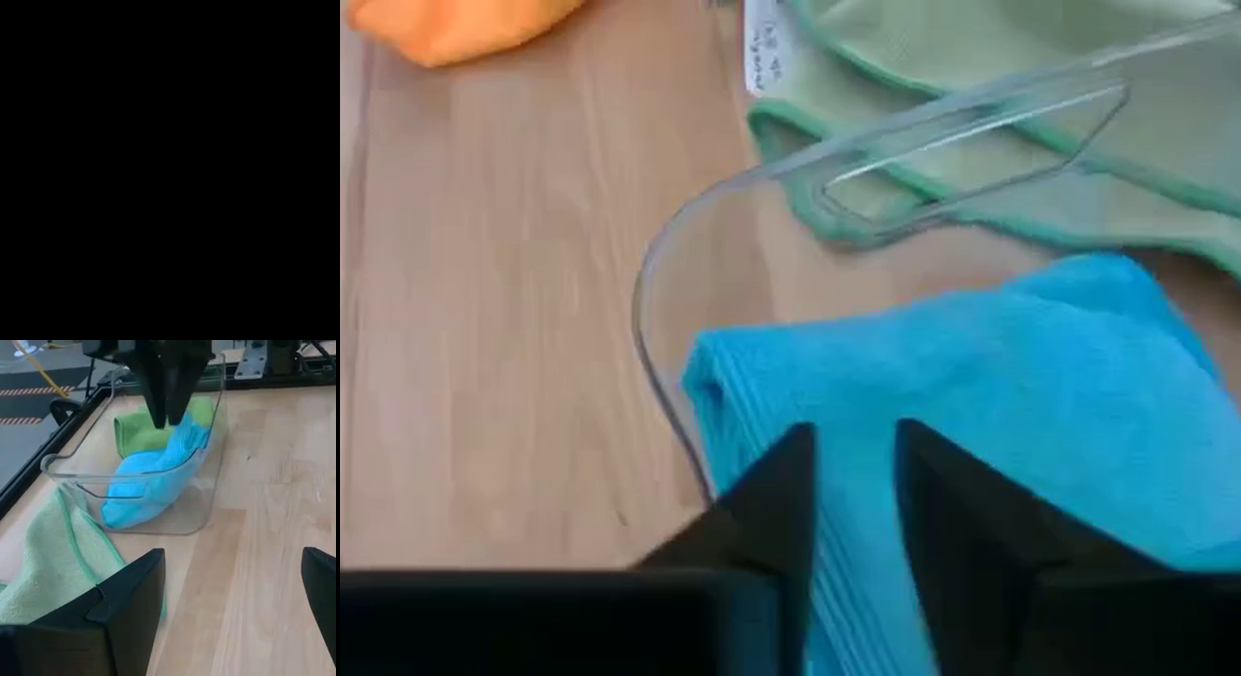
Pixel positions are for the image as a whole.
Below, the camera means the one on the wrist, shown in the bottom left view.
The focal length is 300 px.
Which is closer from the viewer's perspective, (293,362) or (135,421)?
(135,421)

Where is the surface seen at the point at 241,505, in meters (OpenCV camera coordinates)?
(0.087, -0.003, 0.351)

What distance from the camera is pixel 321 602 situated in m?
0.086

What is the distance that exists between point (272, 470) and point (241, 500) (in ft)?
0.212

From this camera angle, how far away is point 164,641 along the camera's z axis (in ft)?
0.888

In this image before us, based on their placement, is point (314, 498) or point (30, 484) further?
point (30, 484)

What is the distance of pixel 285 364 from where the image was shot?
0.484 m

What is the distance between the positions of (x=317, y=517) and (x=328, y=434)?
14.9 centimetres

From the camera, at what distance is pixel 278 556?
0.292 metres

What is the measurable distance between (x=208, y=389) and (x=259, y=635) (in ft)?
1.410

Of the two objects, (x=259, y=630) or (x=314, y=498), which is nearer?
(x=259, y=630)

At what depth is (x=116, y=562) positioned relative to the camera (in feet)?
1.115

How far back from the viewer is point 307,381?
0.475 metres

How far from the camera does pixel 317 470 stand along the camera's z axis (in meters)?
0.353

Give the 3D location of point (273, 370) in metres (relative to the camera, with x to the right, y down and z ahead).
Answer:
(0.182, -0.238, 0.500)

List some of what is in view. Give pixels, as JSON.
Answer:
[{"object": "tray", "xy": [201, 480]}]

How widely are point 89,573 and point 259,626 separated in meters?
0.180

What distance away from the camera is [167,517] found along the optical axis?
369 millimetres
